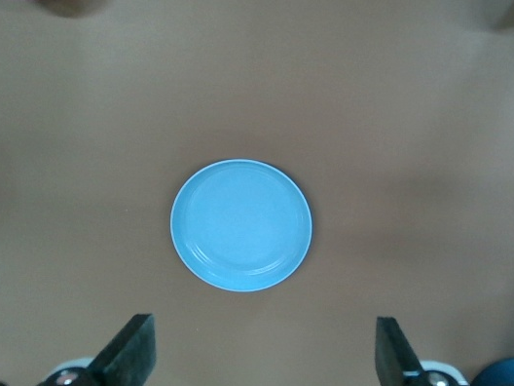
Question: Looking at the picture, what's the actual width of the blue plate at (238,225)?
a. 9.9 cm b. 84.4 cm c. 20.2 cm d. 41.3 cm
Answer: c.

